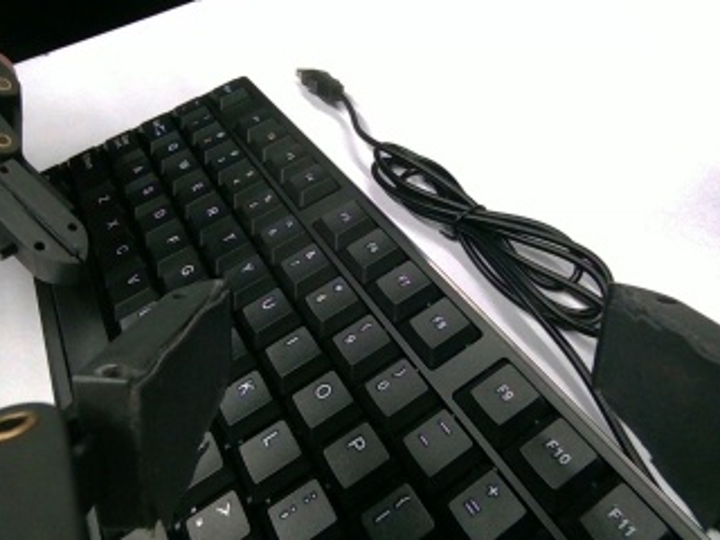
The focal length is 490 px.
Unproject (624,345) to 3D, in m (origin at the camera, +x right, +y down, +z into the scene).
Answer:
(0.045, 0.013, 0.083)

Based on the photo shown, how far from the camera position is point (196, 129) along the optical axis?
238 mm

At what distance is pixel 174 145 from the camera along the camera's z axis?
0.234 m

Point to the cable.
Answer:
[516,255]

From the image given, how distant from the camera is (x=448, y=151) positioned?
0.757ft

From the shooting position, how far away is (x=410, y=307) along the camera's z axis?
15.4 centimetres

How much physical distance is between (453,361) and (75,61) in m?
0.368

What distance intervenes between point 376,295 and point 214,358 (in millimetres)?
84

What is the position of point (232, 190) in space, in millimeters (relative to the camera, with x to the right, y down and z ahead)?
(-53, -33, 203)

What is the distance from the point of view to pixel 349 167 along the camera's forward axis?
23.4cm

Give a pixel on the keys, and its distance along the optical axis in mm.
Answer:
(325, 399), 138 mm

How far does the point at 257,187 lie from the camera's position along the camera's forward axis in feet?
0.665

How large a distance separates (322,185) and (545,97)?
13.0 centimetres

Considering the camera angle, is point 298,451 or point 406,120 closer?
point 298,451

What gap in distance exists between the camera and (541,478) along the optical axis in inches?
4.54

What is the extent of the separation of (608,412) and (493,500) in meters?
0.049

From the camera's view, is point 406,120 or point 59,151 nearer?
point 406,120

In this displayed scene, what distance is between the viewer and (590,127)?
0.740 ft

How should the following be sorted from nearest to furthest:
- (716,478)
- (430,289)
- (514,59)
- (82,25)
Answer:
(716,478) → (430,289) → (514,59) → (82,25)
